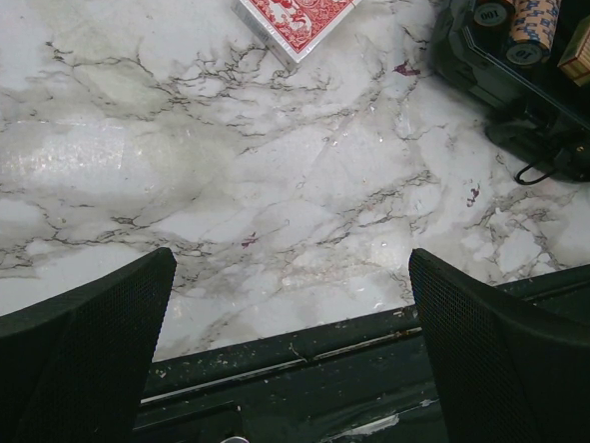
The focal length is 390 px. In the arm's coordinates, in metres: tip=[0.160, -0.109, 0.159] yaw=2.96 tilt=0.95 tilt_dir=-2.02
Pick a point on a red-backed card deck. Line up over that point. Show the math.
Red-backed card deck: at (295, 2)
Going straight down, the gripper lands at: (228, 239)
Error right in the image ≈ 0.045 m
Error up in the image ≈ 0.176 m
Image right, in the arm's axes = (cos(yaw), sin(yaw)) = (cos(2.96), sin(2.96)) = (-0.984, 0.181)
Image up, in the arm's axes = (-sin(yaw), cos(yaw)) = (-0.181, -0.984)
Move = error right × image right + error up × image up = 0.045 × (-0.984, 0.181) + 0.176 × (-0.181, -0.984) = (-0.076, -0.165) m
Goal = tip + move = (0.160, -0.109) + (-0.076, -0.165) = (0.084, -0.274) m
Length of the move = √((-0.076)² + (-0.165)²) = 0.182 m
Lined up before the move (within 0.02 m)? 0.182 ≥ 0.02, so no
